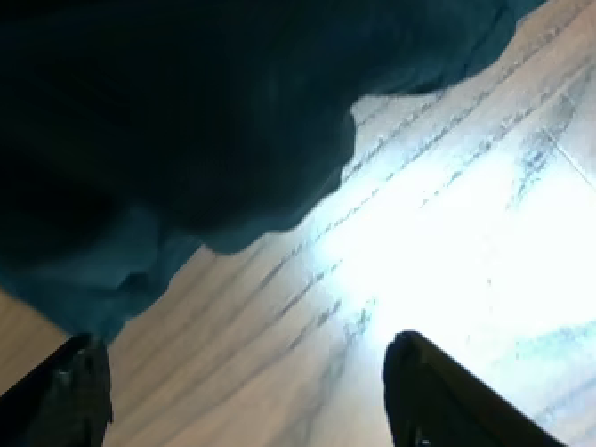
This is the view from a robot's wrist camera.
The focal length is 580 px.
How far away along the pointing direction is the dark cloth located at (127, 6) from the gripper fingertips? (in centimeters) 7.8 cm
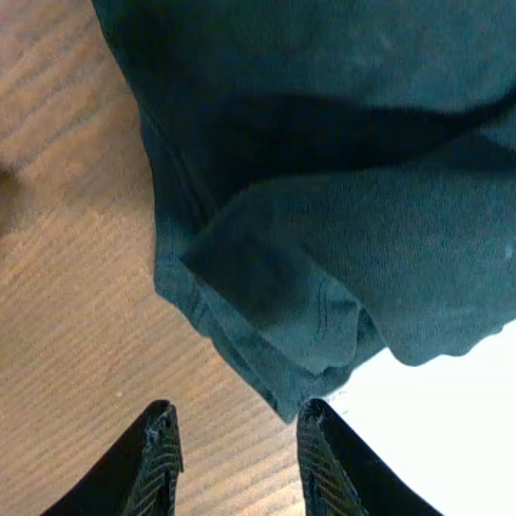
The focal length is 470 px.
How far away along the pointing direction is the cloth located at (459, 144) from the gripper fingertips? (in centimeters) 8.1 cm
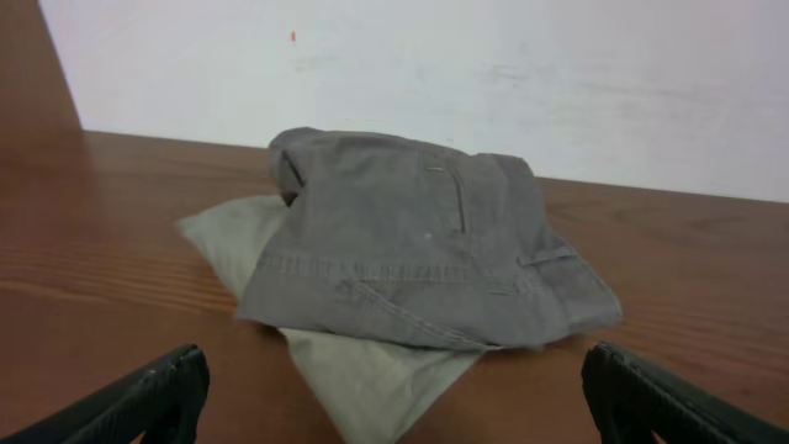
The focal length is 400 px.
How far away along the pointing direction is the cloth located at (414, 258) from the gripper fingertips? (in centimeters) 15.0 cm
